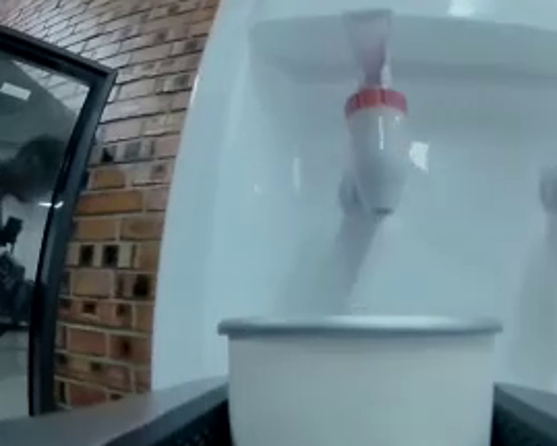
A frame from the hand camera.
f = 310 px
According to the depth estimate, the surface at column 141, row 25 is 0.855m from the camera.
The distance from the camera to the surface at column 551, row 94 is 0.135m.
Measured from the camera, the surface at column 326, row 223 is 0.155m away.
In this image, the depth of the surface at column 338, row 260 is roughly 0.149m.
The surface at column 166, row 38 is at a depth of 0.802m.
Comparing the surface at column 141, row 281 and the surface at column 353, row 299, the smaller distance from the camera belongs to the surface at column 353, row 299.
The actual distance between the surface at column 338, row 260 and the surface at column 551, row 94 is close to 0.165m.
